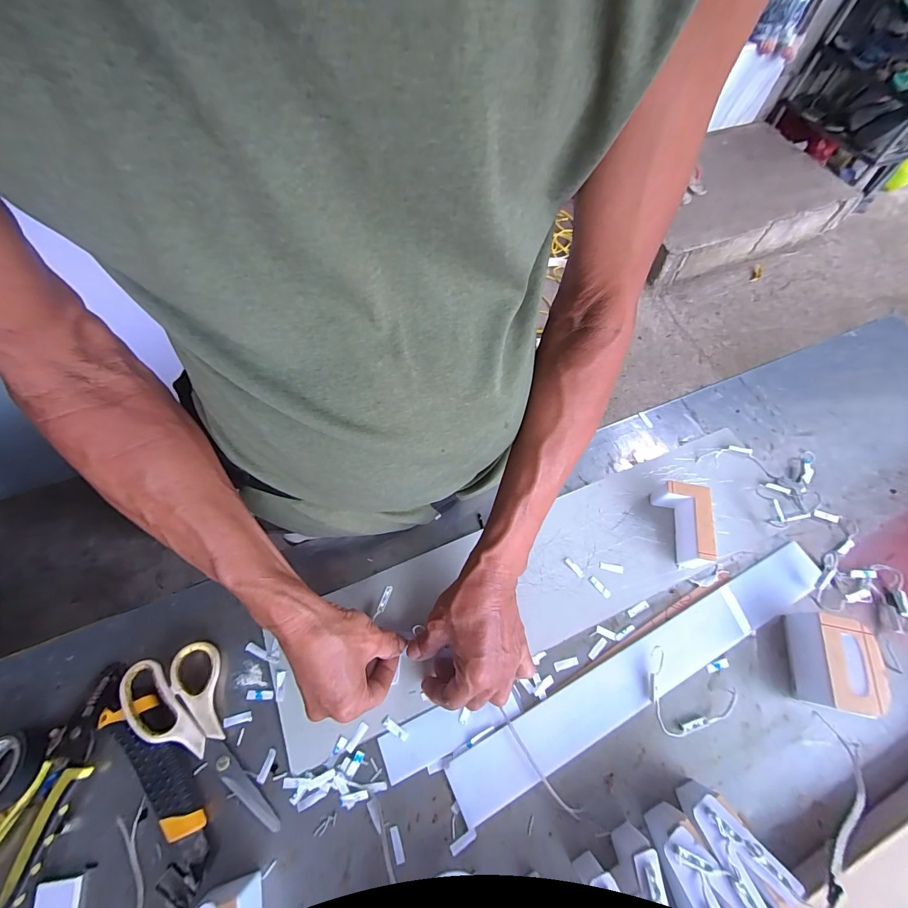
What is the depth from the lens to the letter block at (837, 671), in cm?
38.7
